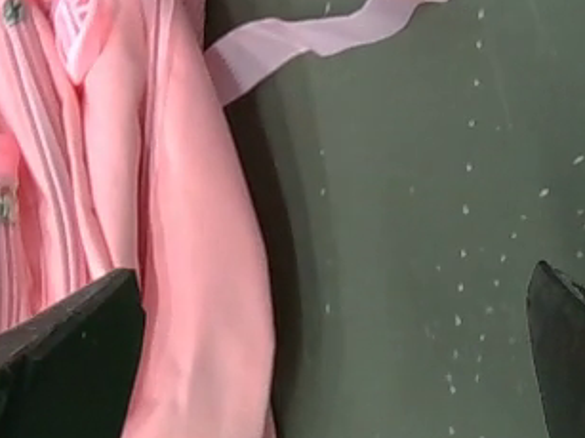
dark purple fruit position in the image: not in frame
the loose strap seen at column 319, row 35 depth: 298 mm
